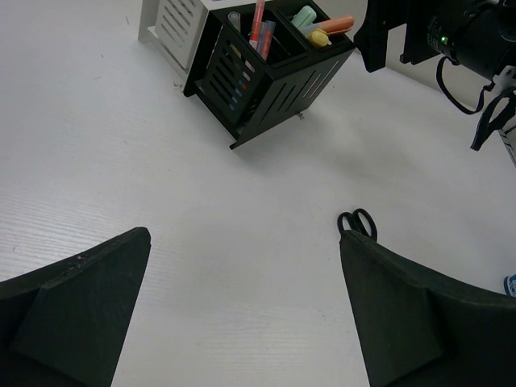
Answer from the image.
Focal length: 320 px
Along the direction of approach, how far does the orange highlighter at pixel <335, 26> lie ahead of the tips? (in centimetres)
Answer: 35.2cm
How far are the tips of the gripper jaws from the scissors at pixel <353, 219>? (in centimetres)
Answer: 33.5cm
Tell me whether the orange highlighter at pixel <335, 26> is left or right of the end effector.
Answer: right
